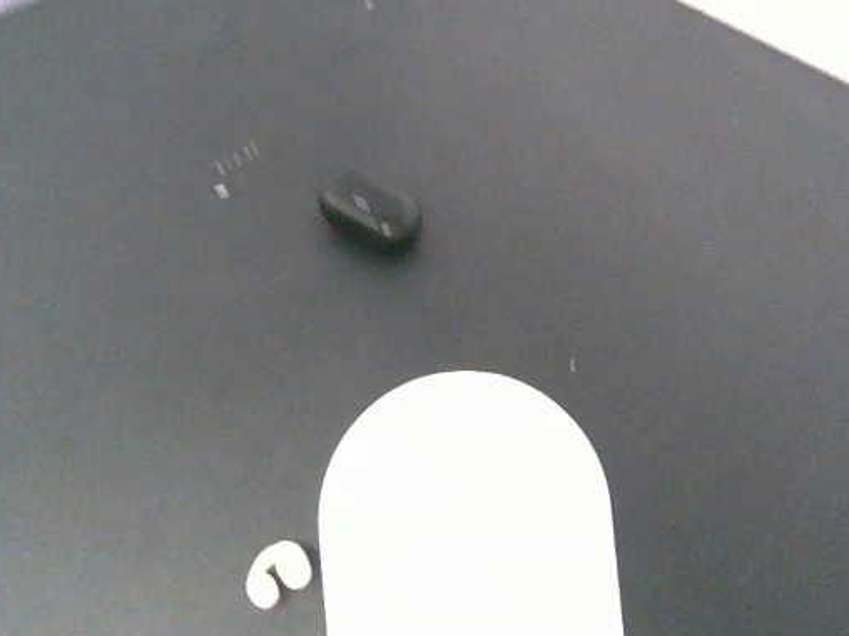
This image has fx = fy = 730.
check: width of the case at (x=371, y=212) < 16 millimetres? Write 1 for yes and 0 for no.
0
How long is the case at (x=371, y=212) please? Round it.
close to 6 centimetres
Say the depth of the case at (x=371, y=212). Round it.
42 centimetres or so.
